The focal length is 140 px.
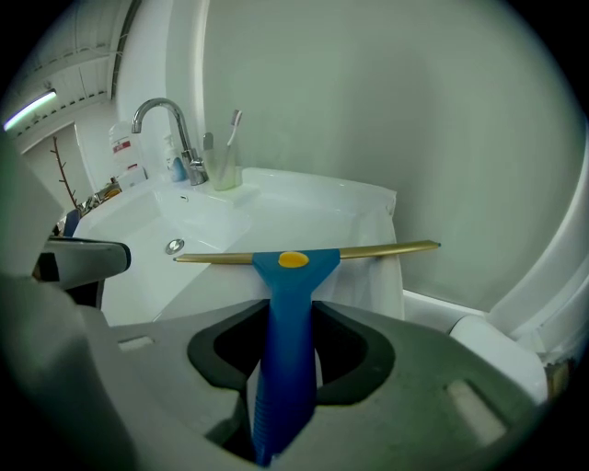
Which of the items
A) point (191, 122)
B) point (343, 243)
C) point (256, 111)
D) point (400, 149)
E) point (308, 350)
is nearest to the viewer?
point (308, 350)

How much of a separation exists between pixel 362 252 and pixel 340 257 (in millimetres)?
27

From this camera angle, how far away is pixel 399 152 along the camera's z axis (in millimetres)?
250

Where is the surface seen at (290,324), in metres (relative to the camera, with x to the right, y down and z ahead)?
(-0.002, 0.056, 0.079)

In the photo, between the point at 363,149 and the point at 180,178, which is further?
the point at 180,178

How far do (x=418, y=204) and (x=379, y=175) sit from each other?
0.129 meters

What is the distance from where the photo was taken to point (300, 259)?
12.1 cm

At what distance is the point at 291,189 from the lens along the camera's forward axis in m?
0.292

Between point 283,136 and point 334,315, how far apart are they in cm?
45.0

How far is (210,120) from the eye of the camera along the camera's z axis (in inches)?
17.46

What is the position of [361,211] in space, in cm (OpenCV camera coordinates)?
(12.8, -4.6, 24.7)

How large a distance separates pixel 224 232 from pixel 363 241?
0.299 m

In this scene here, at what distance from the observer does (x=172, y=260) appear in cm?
32.3

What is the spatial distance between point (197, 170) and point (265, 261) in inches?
15.56

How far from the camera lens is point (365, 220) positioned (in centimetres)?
22.6

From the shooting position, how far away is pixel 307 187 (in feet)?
0.908

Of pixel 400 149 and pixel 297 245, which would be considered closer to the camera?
pixel 297 245

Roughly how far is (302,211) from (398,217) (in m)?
0.275

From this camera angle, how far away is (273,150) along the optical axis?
400mm

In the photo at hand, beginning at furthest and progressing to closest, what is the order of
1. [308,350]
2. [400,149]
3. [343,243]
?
[400,149]
[343,243]
[308,350]

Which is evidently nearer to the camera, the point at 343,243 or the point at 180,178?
the point at 343,243

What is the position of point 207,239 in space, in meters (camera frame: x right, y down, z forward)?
(-0.247, 0.013, 0.360)

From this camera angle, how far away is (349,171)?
33.5cm
